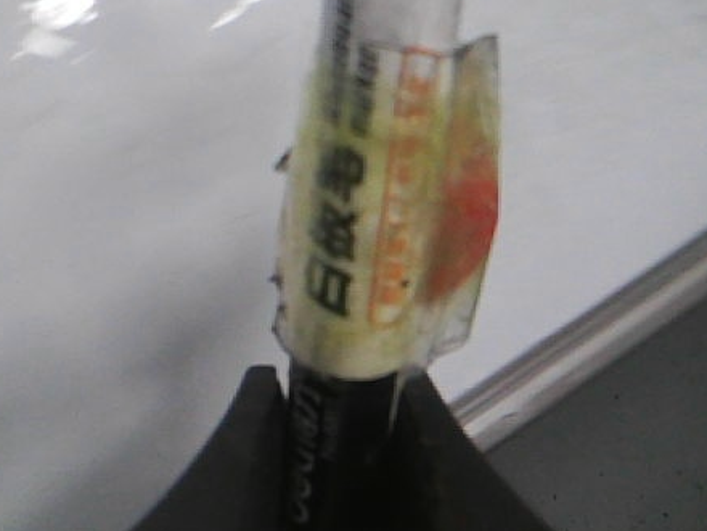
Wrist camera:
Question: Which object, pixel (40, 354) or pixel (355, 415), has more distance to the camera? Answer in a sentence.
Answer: Pixel (40, 354) is more distant.

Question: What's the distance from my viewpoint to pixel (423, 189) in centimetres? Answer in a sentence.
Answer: The camera is 8.7 centimetres from pixel (423, 189).

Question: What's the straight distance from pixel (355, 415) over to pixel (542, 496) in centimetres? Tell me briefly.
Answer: Estimated: 101.1 centimetres.

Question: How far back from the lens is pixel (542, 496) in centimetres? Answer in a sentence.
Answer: The depth is 104.1 centimetres.

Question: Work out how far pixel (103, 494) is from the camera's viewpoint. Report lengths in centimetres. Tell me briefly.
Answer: Approximately 19.0 centimetres.

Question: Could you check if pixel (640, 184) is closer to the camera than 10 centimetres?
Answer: No.

